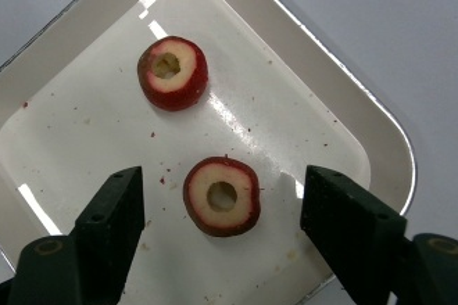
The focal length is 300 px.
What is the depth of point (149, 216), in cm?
13.1
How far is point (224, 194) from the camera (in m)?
0.111
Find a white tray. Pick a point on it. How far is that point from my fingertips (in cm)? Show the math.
Where the fingertips would meet: pixel (220, 189), depth ≈ 11.2 cm
White tray: pixel (58, 124), depth ≈ 14.1 cm
Ahead = object depth - fingertip depth = 14.1 - 11.2 = 2.9 cm
Right of the fingertips ≈ -7.3 cm
Down from the fingertips ≈ -2.8 cm
Total distance = sqrt(ahead^2 + right^2 + down^2) = sqrt(2.9^2 + (-7.3)^2 + (-2.8)^2) = 8.3 cm
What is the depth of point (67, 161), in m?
0.139
